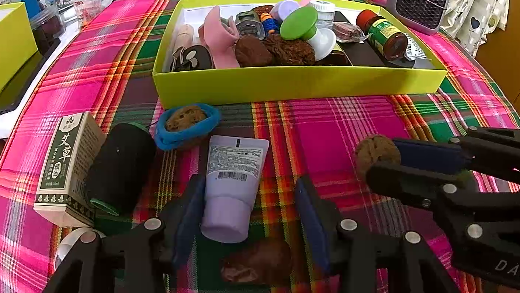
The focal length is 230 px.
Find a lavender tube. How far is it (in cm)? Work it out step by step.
Position in the image: (233, 187)
Endpoints: (205, 187), (257, 192)
Size in pixels = sqrt((257 - 205)**2 + (192 - 187)**2) = 52 px
True size ~ 2.6 cm
Distance = focal length * true size / size in pixels = 230 * 2.6 / 52 = 11.5 cm
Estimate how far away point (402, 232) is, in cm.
10.6
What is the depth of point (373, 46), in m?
0.19
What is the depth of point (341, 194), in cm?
12.5
